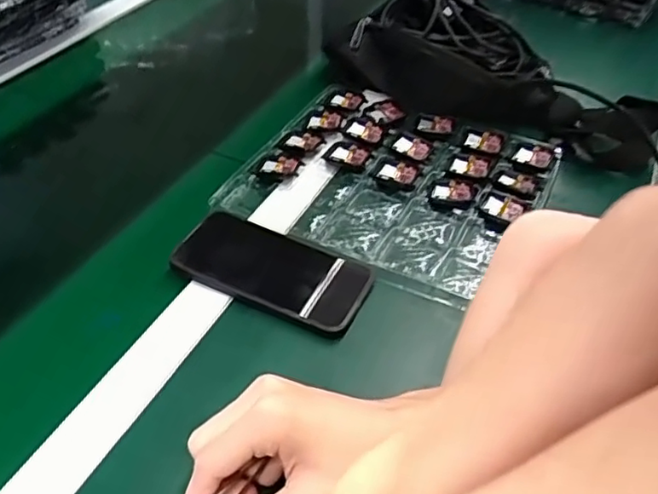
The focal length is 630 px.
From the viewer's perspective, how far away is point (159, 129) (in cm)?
107.4

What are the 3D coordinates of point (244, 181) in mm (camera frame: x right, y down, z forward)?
(-85, -65, 632)

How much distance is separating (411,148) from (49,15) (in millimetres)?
540

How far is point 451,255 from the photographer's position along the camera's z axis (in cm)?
56.1

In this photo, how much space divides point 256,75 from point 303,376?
91.8 centimetres

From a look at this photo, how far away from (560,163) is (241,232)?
0.33 metres

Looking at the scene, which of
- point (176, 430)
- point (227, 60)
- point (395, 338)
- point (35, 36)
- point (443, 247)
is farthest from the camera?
point (227, 60)

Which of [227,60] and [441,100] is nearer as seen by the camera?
[441,100]

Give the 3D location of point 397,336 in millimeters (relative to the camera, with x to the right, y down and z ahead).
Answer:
(54, 71, 496)

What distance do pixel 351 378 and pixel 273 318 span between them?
0.254 feet

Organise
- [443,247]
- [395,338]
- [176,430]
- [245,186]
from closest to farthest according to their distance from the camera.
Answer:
[176,430] → [395,338] → [443,247] → [245,186]

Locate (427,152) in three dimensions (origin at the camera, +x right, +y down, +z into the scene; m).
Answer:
(0.103, -0.100, 0.662)

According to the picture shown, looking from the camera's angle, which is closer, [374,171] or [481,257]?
[481,257]

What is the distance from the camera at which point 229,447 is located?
0.35m

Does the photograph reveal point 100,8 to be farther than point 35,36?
Yes

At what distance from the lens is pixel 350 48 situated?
754mm

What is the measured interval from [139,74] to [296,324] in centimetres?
68.8

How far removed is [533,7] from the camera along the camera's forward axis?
975 mm

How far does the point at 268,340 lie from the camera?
19.50 inches

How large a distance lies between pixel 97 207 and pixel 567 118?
2.307ft

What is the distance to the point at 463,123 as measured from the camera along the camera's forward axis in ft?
2.27

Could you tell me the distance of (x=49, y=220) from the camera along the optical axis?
944mm

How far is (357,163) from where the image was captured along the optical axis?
2.125 feet
